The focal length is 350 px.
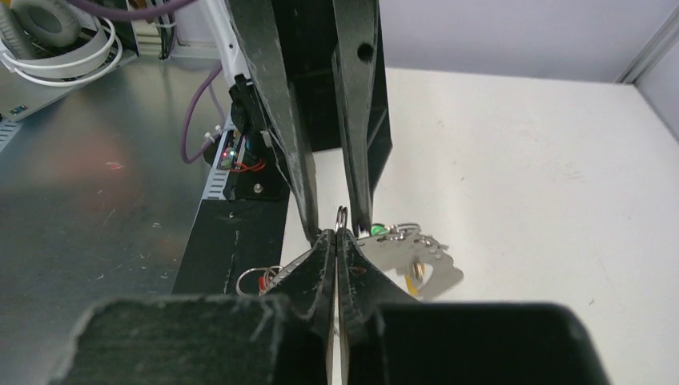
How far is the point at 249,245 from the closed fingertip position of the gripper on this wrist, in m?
0.34

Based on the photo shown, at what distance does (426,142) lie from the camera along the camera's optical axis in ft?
1.95

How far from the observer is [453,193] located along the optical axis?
1.746 feet

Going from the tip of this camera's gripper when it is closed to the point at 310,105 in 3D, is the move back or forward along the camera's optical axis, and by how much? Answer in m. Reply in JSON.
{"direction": "forward", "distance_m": 0.052}

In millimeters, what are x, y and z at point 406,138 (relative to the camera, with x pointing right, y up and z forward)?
(114, 99, 598)

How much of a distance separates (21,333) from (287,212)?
332 millimetres

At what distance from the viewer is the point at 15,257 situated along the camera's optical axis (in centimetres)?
43.9

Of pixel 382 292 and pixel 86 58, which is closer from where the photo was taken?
pixel 382 292

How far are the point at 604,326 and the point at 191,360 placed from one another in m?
0.54

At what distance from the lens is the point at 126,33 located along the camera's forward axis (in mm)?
653

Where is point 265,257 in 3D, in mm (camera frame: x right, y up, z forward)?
(-99, -81, 456)

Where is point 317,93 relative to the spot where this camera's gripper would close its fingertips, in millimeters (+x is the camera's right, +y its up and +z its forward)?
(-12, 76, 48)

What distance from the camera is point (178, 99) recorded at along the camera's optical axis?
63.0 centimetres

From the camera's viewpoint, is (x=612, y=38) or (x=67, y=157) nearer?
(x=67, y=157)

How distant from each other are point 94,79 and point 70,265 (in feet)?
1.19

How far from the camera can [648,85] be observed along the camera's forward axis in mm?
709

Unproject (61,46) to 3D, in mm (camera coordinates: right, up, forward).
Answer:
(-541, 289, 664)

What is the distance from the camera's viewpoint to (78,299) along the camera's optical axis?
1.352ft

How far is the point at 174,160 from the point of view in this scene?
54.7cm

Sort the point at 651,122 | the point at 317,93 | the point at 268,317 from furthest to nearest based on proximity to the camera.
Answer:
the point at 651,122, the point at 317,93, the point at 268,317

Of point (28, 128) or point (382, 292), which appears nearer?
point (382, 292)

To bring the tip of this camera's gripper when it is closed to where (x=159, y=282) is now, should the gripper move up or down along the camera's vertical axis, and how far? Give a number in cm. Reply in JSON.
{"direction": "down", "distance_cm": 9.1}

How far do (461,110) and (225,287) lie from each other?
511mm

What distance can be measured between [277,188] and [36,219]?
33.2cm

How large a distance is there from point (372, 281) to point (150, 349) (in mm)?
64

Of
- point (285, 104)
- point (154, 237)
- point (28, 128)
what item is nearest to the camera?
point (285, 104)

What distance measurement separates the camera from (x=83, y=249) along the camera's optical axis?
1.476 ft
